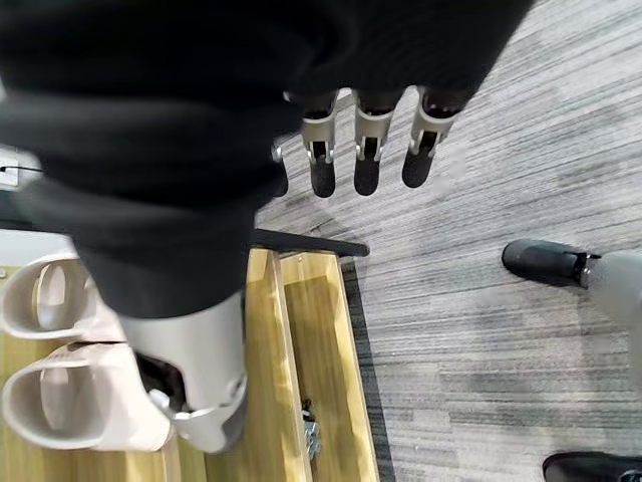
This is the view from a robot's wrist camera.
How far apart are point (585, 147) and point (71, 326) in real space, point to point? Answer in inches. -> About 29.6 in.
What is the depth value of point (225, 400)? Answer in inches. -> About 3.6 in.
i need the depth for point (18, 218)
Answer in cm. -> About 22.4 cm.
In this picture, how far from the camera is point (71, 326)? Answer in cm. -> About 33.0 cm.
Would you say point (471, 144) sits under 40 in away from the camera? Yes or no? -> Yes.
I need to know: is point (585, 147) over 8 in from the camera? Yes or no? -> Yes.
